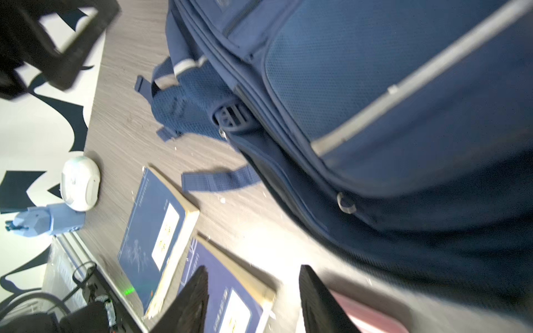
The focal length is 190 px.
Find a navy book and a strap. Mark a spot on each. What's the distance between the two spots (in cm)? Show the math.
Navy book: pixel (163, 216), depth ~ 28.2 cm
Strap: pixel (202, 182), depth ~ 26.1 cm
Gap in the image plane ~ 8.2 cm
Depth gap = 28.2 - 26.1 = 2.1 cm
Straight-line distance = sqrt(gap in the image plane**2 + depth gap**2) = sqrt(8.2**2 + 2.1**2) = 8.5 cm
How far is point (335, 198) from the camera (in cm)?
14.1
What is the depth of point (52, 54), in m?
0.138
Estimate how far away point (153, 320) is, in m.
0.312
